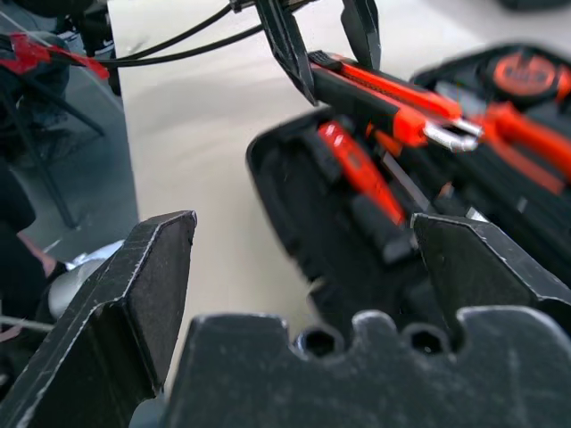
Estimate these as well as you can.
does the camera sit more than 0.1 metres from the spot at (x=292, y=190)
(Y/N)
Y

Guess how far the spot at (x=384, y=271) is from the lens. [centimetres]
21.7 centimetres

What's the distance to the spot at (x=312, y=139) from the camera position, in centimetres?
27.3 centimetres

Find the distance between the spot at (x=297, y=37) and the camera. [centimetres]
21.0 centimetres

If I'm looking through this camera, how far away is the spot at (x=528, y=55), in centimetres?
30.0 centimetres

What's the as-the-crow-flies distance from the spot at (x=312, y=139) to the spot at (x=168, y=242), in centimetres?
21.0 centimetres

